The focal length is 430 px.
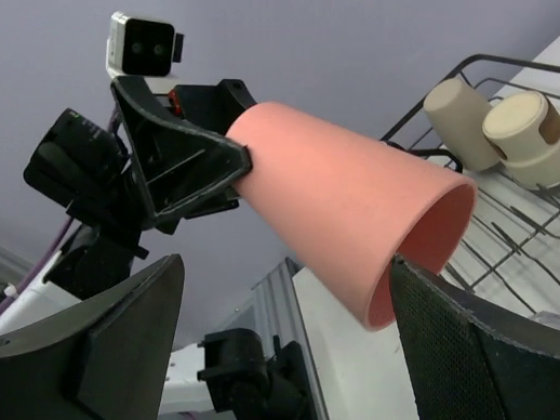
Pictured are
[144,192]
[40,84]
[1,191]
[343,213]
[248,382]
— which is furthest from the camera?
[1,191]

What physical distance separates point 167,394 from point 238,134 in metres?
0.352

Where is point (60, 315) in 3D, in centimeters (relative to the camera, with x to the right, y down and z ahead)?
(-5.0, 2.4, 9.7)

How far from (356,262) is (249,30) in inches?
19.89

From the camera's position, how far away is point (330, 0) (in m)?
0.596

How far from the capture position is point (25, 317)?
0.392 meters

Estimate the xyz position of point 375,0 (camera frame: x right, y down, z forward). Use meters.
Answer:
(0.138, -0.301, 0.603)

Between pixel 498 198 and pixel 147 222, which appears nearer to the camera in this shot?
pixel 147 222

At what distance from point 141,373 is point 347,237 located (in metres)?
0.107

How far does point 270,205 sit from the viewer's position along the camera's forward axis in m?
0.228

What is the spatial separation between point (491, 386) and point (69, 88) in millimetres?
652

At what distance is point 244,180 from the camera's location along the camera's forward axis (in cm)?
24.1

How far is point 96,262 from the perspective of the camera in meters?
0.371

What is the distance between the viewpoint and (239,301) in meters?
0.831

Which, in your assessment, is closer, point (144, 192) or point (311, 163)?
point (311, 163)

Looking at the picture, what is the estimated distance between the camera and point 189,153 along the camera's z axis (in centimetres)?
25.6

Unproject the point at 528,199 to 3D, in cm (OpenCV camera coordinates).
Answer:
(28.8, -1.2, 48.6)

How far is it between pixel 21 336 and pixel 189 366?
0.427m

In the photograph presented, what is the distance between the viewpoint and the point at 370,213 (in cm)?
18.4

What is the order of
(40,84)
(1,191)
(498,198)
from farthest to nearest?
(1,191) → (40,84) → (498,198)

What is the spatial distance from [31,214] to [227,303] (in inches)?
14.70

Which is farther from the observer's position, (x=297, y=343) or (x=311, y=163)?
(x=297, y=343)

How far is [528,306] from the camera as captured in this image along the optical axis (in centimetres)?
41.1
